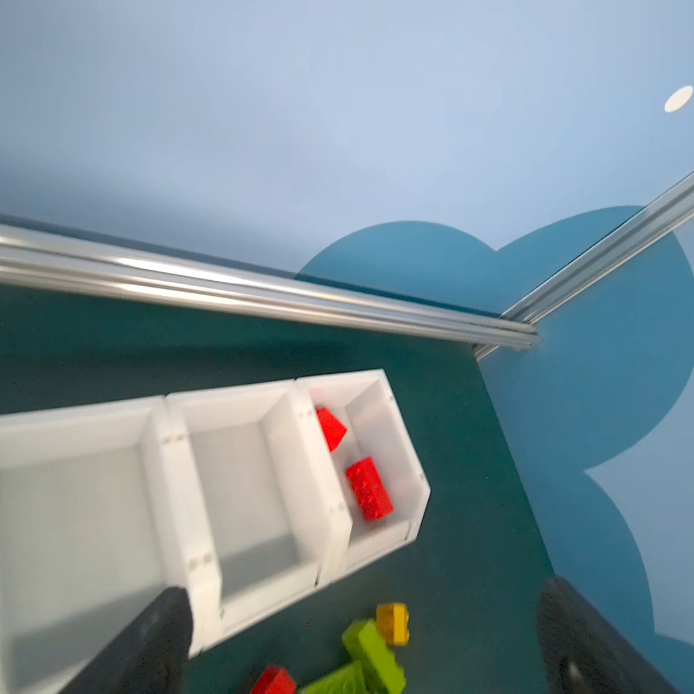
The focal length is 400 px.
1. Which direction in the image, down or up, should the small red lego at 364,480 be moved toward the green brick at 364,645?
down
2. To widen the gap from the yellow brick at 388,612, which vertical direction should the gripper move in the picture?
up
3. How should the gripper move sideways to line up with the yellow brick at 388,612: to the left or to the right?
right
